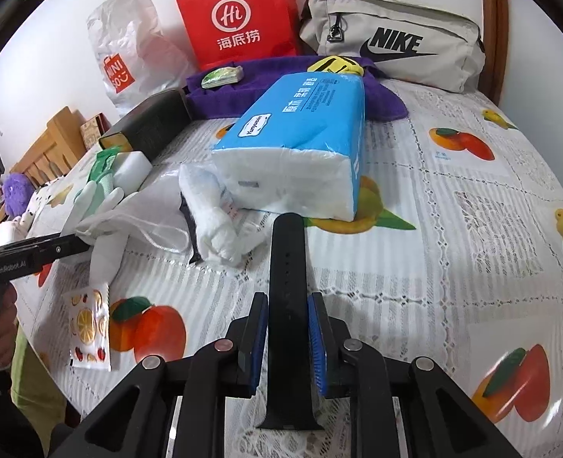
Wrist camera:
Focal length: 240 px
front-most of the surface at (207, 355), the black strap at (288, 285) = surface at (207, 355)
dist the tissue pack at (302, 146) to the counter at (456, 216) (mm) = 124
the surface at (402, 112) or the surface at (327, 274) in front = surface at (327, 274)
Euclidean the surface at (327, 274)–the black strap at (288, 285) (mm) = 25
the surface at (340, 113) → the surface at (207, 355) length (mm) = 150
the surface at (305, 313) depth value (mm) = 115
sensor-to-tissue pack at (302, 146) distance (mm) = 124
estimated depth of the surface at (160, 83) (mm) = 418
